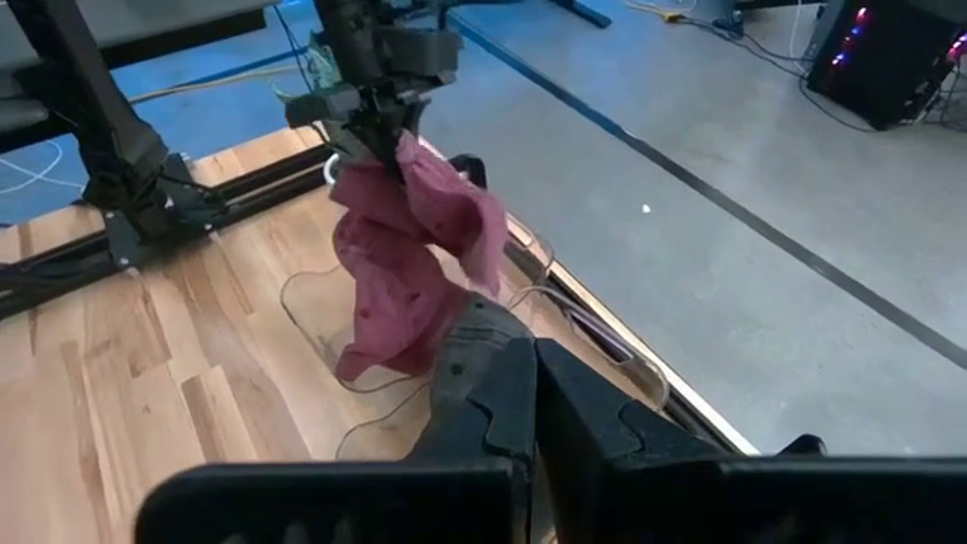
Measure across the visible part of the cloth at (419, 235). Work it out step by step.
Physical size ~ 22.2 cm
Edges: (417, 140), (423, 372)
Apparent size = sqrt((423 - 417)**2 + (372 - 140)**2) = 232 px
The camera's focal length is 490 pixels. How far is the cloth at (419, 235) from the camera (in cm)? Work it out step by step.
Distance from the camera = focal length * physical size / apparent size = 490 * 22.2 / 232 = 46.9 cm
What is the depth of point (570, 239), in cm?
184.5
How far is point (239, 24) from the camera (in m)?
0.886
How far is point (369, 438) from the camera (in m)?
0.497
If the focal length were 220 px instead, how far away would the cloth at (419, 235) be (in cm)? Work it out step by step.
Distance from the camera = focal length * physical size / apparent size = 220 * 22.2 / 232 = 21.1 cm
